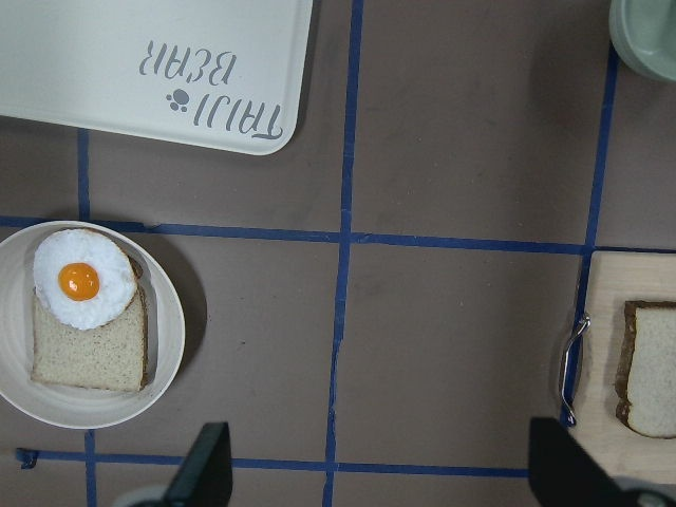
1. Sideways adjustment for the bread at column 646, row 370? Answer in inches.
11.1 inches right
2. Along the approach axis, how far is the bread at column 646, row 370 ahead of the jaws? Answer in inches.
11.9 inches
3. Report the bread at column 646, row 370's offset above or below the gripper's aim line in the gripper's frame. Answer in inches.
3.5 inches down
